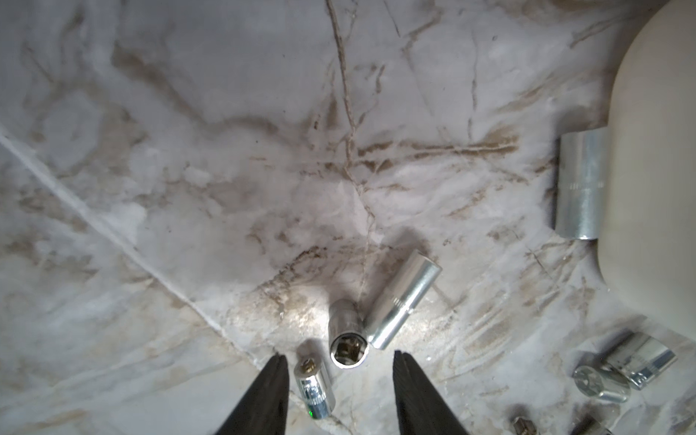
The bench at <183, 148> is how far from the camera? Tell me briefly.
Maybe 11.0 centimetres.

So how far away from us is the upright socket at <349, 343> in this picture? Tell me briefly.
The camera is 10.4 centimetres from the upright socket at <349, 343>.

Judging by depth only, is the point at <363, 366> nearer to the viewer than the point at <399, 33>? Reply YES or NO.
NO

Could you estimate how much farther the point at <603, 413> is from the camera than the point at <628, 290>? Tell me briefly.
4.0 centimetres farther.

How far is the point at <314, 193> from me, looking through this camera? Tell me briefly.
Around 11.9 centimetres.

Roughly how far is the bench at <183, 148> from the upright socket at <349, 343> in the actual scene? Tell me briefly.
Somewhere around 10.8 centimetres.

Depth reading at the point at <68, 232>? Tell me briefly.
About 11.0 centimetres from the camera.

